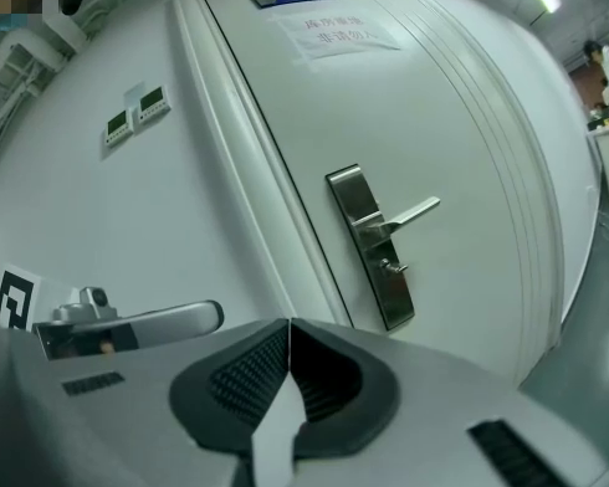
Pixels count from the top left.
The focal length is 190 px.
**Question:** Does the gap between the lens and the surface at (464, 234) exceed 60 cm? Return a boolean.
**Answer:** False

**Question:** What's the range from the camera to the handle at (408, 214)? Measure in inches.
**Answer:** The depth is 11.4 in.

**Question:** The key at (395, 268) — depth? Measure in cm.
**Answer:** Somewhere near 34.3 cm.

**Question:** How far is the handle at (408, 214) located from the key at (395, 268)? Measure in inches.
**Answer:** That's roughly 4.3 in.

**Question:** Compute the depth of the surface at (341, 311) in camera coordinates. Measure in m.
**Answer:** 0.350 m or so.

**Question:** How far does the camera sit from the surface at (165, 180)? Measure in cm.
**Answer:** About 30.8 cm.

